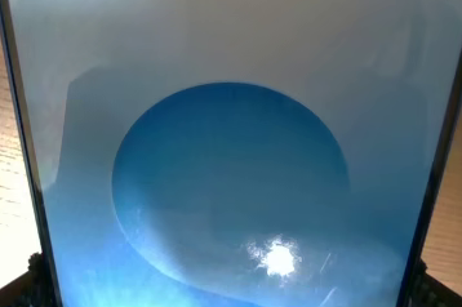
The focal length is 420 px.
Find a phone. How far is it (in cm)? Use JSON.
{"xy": [240, 48], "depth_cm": 7.1}
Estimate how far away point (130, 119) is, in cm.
7.6
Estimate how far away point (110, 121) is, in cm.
7.6
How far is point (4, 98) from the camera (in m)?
0.212
